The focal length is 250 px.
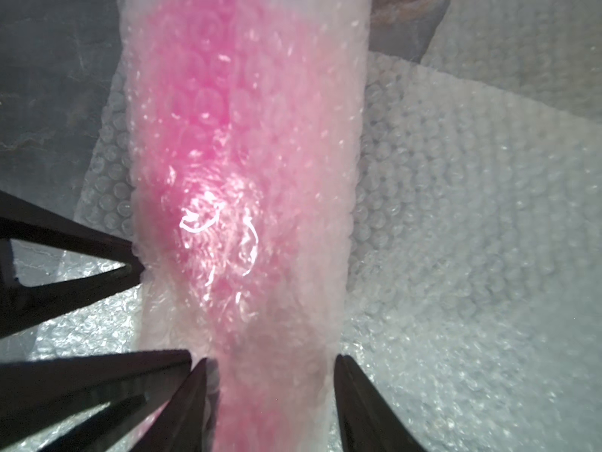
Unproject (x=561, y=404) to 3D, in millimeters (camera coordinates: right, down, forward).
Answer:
(152, 98, 165)

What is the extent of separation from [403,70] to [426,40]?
2.2 cm

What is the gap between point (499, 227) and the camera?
0.523 ft

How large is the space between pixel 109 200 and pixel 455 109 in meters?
0.22

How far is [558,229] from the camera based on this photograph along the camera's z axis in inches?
6.33

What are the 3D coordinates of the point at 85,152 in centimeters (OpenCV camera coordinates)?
(-14.2, -4.5, 15.3)

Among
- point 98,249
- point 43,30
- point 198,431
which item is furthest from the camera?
point 43,30

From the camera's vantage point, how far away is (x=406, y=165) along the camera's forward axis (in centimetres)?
15.5

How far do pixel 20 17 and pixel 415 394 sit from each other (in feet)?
1.11

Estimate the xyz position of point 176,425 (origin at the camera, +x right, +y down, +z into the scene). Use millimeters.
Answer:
(-31, 46, 60)

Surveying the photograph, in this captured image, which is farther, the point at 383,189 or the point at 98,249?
the point at 383,189

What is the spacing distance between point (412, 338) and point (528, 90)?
15.3 cm

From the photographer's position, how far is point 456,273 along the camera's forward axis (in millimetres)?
159

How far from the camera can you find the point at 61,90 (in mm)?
150

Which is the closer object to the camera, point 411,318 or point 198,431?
point 198,431

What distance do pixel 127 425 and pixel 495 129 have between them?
0.716 ft

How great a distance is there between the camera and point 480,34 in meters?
0.16

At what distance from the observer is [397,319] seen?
0.16 metres

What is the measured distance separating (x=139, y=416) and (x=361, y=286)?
4.86 inches

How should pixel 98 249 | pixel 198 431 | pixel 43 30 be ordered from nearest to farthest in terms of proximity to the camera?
1. pixel 198 431
2. pixel 98 249
3. pixel 43 30

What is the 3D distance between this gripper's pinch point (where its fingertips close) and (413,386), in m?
0.11

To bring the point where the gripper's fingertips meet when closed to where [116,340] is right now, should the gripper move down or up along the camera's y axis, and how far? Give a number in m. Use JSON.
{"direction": "down", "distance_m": 0.020}

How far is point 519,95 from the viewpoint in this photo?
16.2cm

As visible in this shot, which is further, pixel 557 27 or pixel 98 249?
pixel 557 27

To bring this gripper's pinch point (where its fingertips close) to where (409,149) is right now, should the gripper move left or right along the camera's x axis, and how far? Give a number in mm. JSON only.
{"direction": "right", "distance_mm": 71}

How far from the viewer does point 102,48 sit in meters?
0.15

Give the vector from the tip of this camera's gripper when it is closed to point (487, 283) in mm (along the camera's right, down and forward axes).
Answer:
(117, -19, 64)
